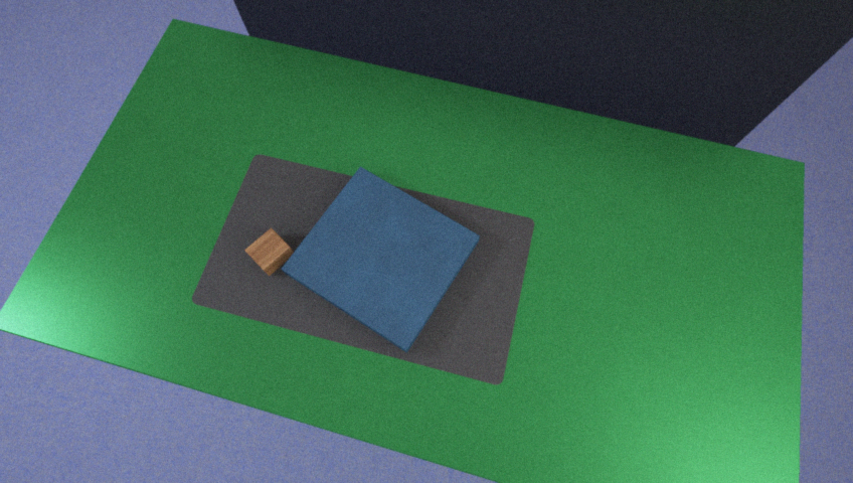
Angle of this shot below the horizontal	69°
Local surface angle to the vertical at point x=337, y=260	90°
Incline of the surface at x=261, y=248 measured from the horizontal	0°
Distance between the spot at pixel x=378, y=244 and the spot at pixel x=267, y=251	16 centimetres
